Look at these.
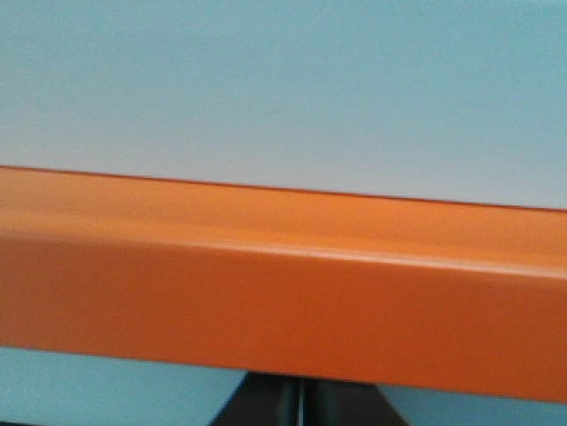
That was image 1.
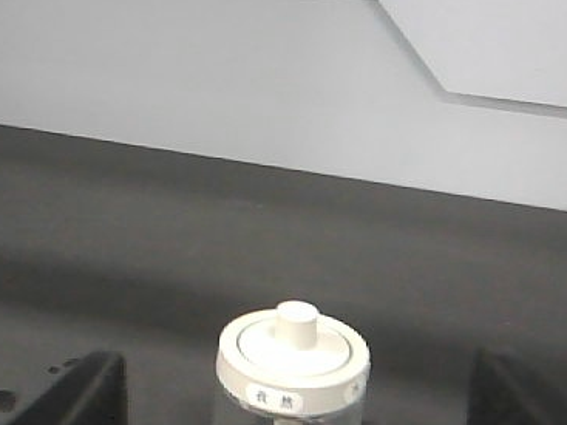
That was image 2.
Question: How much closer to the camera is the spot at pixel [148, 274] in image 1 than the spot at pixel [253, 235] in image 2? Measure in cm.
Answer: 66.2cm.

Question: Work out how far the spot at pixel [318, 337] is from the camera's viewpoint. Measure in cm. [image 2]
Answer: 40.8cm.

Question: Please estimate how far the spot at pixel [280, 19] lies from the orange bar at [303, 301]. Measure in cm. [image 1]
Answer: 4.4cm.

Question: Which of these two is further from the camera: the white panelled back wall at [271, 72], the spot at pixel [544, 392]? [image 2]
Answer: The white panelled back wall at [271, 72].

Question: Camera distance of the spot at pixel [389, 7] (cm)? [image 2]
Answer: 86.4cm.

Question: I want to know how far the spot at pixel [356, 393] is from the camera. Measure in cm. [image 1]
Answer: 9.0cm.

